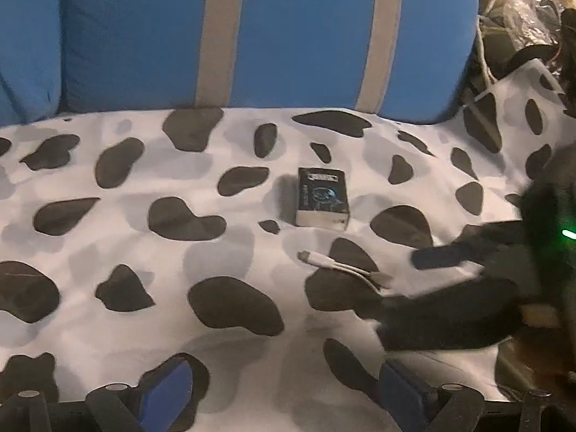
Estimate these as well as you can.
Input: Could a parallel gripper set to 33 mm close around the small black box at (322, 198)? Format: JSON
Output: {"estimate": false}
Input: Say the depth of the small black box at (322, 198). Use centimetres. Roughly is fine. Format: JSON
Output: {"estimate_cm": 38}
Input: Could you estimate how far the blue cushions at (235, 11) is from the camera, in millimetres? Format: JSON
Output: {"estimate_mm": 398}
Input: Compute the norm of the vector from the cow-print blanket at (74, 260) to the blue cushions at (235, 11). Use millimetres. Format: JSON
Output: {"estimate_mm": 336}
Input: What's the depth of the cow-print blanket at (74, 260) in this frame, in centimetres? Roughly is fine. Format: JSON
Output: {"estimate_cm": 30}
